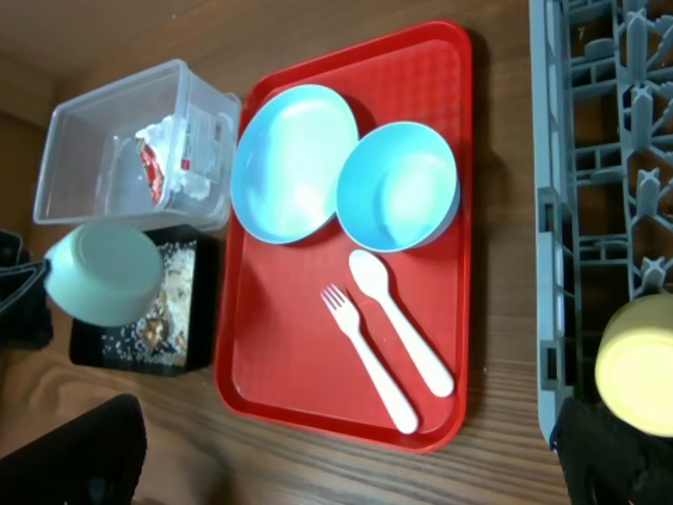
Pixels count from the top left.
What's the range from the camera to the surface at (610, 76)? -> 0.353 m
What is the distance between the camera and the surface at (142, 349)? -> 0.633 m
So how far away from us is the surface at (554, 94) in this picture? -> 0.314 m
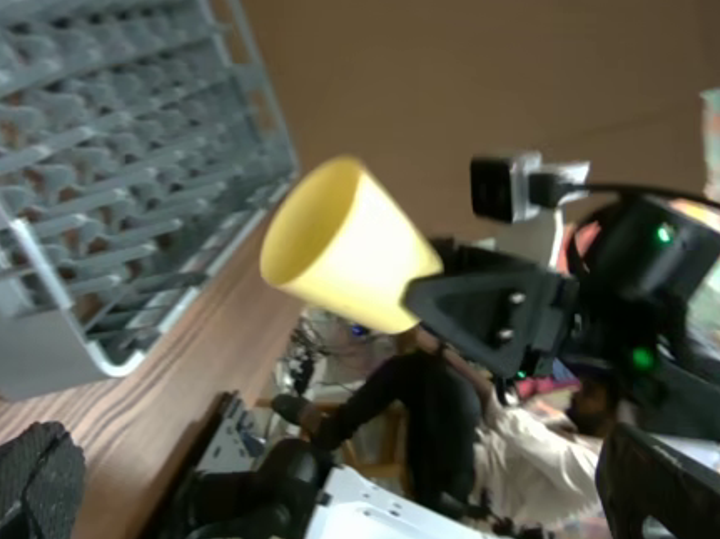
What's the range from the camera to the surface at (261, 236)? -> 0.833 m
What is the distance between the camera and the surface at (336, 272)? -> 0.252 m
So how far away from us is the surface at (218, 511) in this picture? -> 0.510 m
